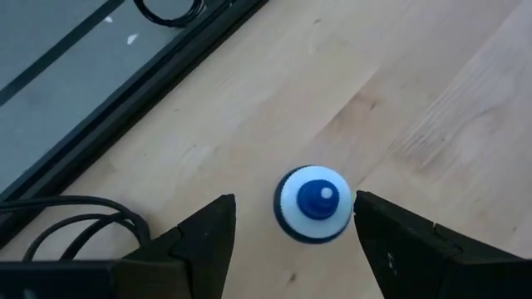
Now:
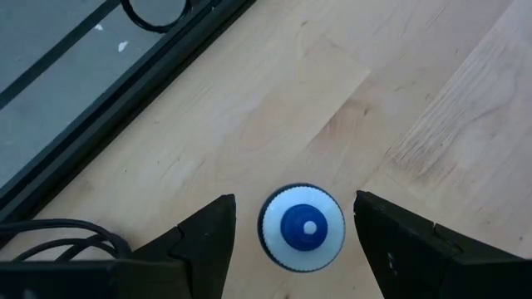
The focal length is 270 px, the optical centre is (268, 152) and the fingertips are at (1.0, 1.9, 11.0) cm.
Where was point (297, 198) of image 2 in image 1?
[312, 175]
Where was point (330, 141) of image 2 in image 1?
[338, 132]
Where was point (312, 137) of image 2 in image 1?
[321, 128]
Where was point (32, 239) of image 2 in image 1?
[61, 213]
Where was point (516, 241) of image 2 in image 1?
[510, 231]
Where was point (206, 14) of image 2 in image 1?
[224, 10]
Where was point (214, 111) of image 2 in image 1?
[228, 102]
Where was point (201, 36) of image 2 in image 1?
[216, 31]
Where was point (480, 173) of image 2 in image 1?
[479, 167]
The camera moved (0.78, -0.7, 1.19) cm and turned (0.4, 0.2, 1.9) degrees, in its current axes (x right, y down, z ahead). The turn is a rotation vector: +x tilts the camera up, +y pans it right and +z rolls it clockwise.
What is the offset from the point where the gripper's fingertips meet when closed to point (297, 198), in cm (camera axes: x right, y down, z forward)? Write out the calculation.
Same point in image 1: (312, 175)
Lens distortion: small
Corrected for the turn = (312, 175) rotated by (-0.4, -0.2, -1.9) degrees = (312, 175)
Parallax in y = 175 - 198 = -23 px
Pixels from centre = 175 - 152 = 23 px
Depth = (focal length * move down - pixels from centre * move ahead) / parallax = (270 * (-0.7) - 23 * 1.19) / (-23) = (-189 - 27.37) / (-23) = -216.37 / (-23) = 9.4 cm
Right of the camera = (x - centre x) * depth / focal length = (297 - 268) * 9.4 / 270 = 1.0 cm
Down from the camera = (y - centre y) * depth / focal length = (198 - 152) * 9.4 / 270 = 1.6 cm
From the fingertips = (right, down, depth) - fingertips = (1.0, 1.6, 9.4) - (1.0, 1.9, 11.0) = (0.0, -0.3, -1.6) cm
Is that point where the fingertips would close? yes
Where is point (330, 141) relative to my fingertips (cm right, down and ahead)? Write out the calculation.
Same point in image 1: (338, 132)
Lens distortion: small
Corrected for the turn = (338, 132) rotated by (-0.4, -0.2, -1.9) degrees = (336, 132)
Parallax in y = 132 - 141 = -9 px, too small to triangulate
Depth by eye ≈ 18.8 cm
Right of the camera = (x - centre x) * depth / focal length = (330 - 268) * 18.8 / 270 = 4.3 cm
Down from the camera = (y - centre y) * depth / focal length = (141 - 152) * 18.8 / 270 = -0.8 cm
From the fingertips = (right, down, depth) - fingertips = (4.3, -0.8, 18.8) - (1.0, 1.9, 11.0) = (3.3, -2.7, 7.8) cm
Is that point where the fingertips would close? no
